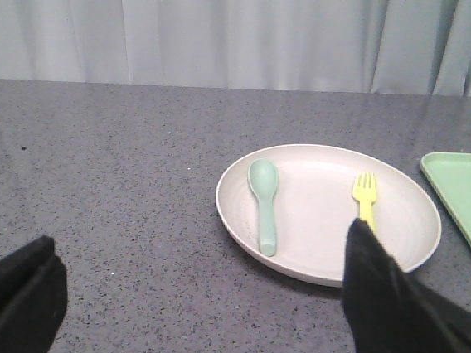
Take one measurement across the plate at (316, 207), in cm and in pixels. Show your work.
True span ≈ 21.6 cm
Edge pixels: (216, 193), (439, 238)
Span in the image = √((439 - 216)² + (238 - 193)²) = 227 px
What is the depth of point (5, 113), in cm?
65.4
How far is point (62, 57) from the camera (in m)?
0.739
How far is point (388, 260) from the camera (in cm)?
8.6
